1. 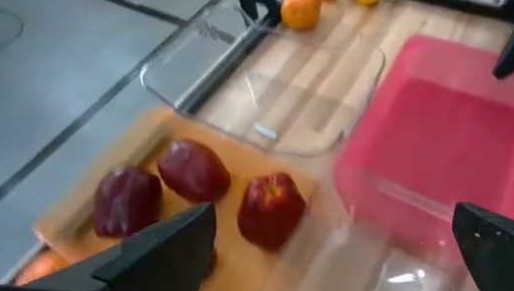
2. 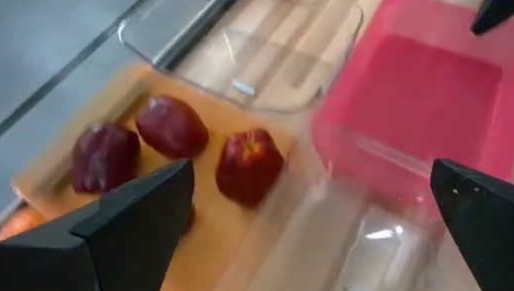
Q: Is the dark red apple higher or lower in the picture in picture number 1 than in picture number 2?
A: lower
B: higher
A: A
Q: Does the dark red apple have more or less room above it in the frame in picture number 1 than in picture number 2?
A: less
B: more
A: B
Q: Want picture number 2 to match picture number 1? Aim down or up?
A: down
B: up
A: B
